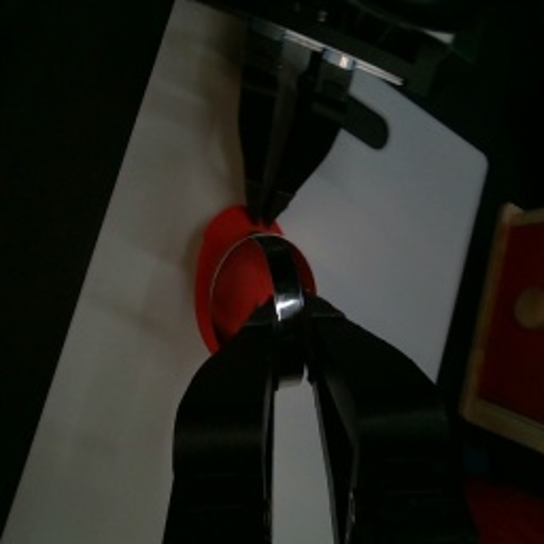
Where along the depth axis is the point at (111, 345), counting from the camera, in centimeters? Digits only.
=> 21.2
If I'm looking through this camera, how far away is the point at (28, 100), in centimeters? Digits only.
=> 20.3
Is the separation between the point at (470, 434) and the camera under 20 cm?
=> nope
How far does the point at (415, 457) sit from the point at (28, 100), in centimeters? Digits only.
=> 24.9
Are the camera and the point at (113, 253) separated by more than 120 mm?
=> yep
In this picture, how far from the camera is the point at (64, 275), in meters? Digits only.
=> 0.206
